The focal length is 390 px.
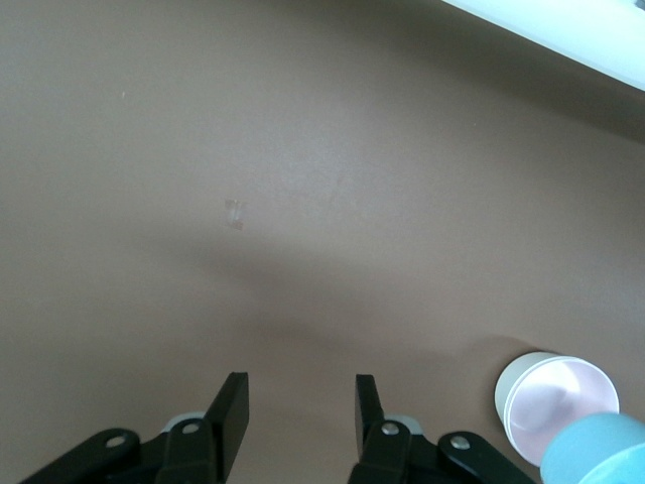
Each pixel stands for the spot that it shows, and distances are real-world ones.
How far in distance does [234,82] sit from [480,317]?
363mm

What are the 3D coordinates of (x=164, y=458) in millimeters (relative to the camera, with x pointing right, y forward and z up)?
(-41, 99, -54)

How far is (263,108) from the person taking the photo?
1.310ft

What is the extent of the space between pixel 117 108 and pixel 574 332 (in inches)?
21.69

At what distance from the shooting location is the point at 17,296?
0.402 m

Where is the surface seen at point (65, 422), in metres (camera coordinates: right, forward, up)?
(-0.280, 0.416, -0.190)

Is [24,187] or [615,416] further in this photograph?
[24,187]

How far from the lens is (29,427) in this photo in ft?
1.359

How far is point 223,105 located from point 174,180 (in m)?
0.092

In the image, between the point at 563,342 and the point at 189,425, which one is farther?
the point at 563,342

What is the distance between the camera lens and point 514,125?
1.365ft

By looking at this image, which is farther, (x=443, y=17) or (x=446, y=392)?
(x=446, y=392)

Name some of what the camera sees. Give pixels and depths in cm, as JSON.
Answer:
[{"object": "nested bowls", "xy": [554, 403], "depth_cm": 43.8}]

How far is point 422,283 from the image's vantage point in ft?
1.398

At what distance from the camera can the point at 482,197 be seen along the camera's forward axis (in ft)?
1.382

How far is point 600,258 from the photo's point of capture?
43.6cm

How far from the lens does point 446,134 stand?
1.355ft

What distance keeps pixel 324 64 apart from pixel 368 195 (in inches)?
5.57
